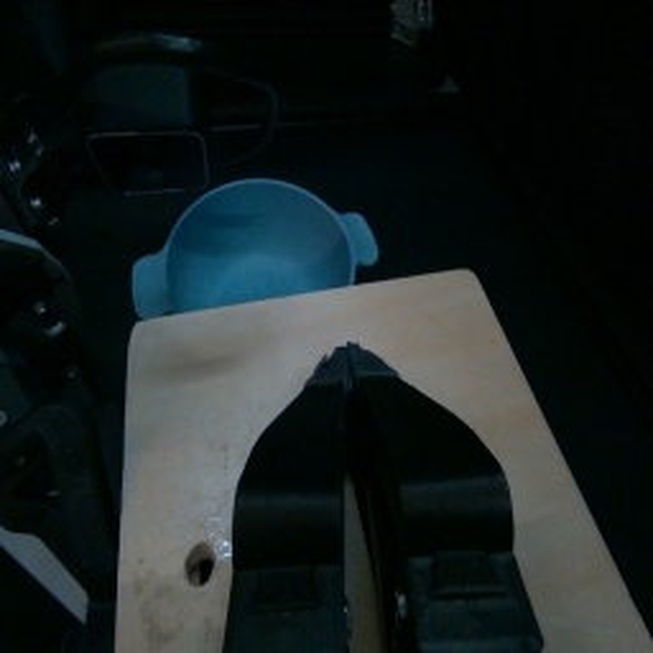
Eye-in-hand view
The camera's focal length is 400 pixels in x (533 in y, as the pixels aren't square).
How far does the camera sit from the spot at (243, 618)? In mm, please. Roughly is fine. about 67mm
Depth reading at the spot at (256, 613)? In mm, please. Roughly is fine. about 67mm
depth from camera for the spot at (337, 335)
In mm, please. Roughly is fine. about 158mm
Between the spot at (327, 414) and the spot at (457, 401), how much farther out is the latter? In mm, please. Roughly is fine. about 51mm
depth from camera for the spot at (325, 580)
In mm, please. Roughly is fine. about 71mm
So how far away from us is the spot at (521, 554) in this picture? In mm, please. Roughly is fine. about 124mm
